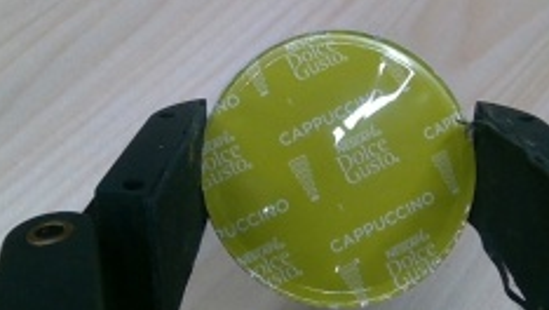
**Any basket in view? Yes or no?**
No.

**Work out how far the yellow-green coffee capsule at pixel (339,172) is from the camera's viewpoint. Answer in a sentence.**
I'd estimate 8.6 centimeters.

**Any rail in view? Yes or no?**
No.

